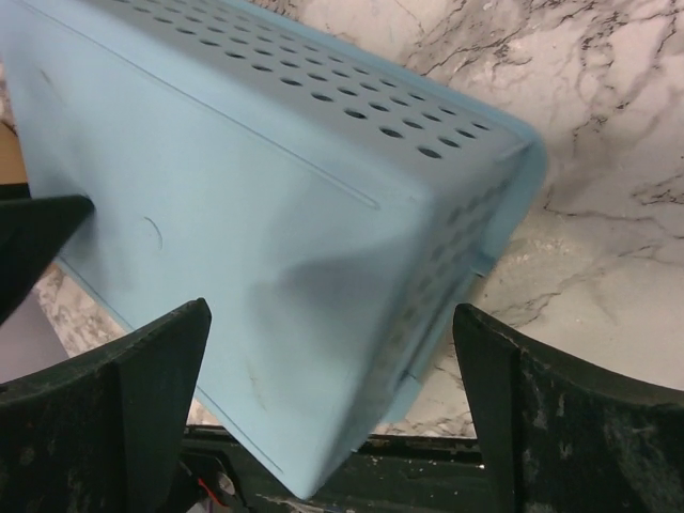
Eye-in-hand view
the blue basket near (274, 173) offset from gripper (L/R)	left by 1.8 cm
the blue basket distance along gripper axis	3.3 cm
